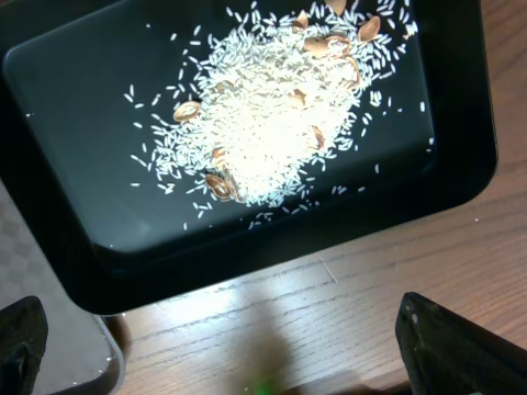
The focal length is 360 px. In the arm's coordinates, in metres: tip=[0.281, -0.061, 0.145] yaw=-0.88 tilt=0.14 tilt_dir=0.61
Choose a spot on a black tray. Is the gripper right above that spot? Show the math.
Black tray: at (67, 69)
Where the gripper would land: (212, 182)
Offset right in the picture ~ -0.091 m
Offset up in the picture ~ 0.072 m
Picture right, in the arm's axes = (cos(yaw), sin(yaw)) = (cos(-0.88), sin(-0.88)) = (0.637, -0.771)
Picture up, in the arm's axes = (-sin(yaw), cos(yaw)) = (0.771, 0.637)
Move = offset right * picture right + offset up * picture up = -0.091 * (0.637, -0.771) + 0.072 * (0.771, 0.637) = (-0.002, 0.116) m
Target = tip + move = (0.281, -0.061) + (-0.002, 0.116) = (0.279, 0.055) m
Length of the move = sqrt((-0.002)**2 + 0.116**2) = 0.116 m
Lined up (within 0.02 m)? 0.116 >= 0.02, so no
